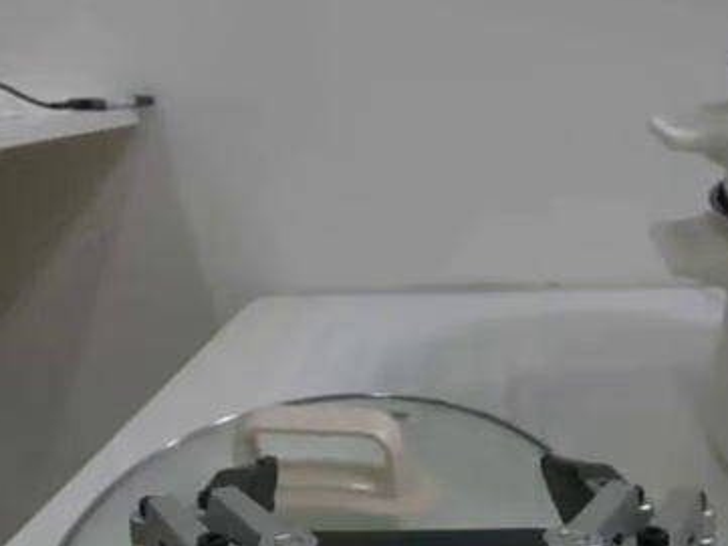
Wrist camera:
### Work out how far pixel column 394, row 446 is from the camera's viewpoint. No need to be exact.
roughly 0.31 m

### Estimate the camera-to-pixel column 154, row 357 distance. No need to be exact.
roughly 0.79 m

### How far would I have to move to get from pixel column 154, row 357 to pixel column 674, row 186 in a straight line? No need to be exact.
roughly 0.59 m

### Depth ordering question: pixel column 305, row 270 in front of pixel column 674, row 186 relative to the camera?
no

